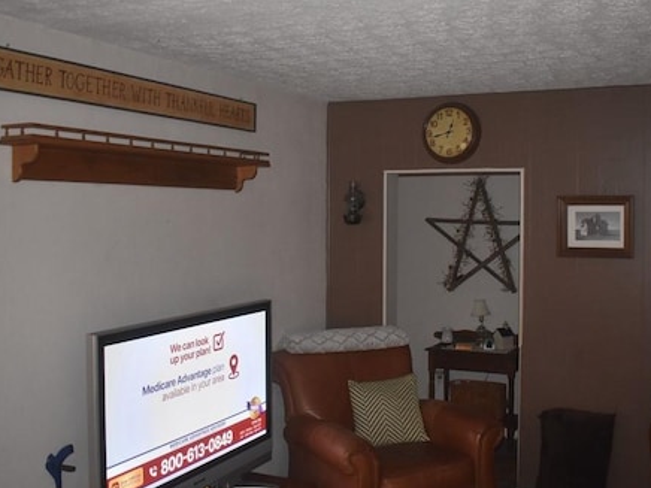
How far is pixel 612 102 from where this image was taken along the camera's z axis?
170 inches

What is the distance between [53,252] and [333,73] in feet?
5.64

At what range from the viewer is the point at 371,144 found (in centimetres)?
502

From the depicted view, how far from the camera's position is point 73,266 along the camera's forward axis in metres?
3.16

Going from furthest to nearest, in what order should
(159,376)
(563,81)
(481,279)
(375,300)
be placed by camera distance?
(481,279), (375,300), (563,81), (159,376)

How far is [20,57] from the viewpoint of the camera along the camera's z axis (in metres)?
2.91

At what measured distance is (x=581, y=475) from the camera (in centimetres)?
427

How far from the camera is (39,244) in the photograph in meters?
3.00

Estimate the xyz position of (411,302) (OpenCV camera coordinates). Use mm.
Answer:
(717, 484, 6238)

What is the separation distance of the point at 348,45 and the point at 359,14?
546 mm

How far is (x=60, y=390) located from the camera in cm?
312

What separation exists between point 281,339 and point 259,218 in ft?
2.45

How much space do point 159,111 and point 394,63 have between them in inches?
45.7

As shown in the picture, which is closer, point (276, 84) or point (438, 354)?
point (276, 84)

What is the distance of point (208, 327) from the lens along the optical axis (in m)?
3.48

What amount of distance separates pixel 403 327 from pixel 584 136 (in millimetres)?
2479

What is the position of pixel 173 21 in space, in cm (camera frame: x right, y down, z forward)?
(-58, -86, 292)

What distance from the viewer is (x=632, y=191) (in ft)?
14.2

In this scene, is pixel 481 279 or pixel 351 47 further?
pixel 481 279

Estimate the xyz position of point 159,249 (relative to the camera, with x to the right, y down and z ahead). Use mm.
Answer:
(-787, 27, 3629)

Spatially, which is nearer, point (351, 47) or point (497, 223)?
point (351, 47)

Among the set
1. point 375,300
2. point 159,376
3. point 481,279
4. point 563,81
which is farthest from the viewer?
point 481,279

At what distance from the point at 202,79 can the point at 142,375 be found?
1.60 m
